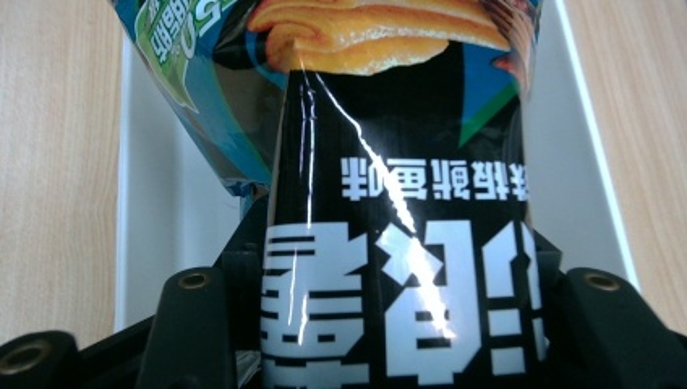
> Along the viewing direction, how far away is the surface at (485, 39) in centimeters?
6.7 cm
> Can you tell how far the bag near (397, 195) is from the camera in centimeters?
6.2 cm
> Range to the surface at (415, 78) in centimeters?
6.4 cm
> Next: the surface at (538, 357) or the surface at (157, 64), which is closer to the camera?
The surface at (538, 357)
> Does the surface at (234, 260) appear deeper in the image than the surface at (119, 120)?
No
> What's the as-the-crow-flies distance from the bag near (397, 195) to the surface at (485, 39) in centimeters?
3.5 cm
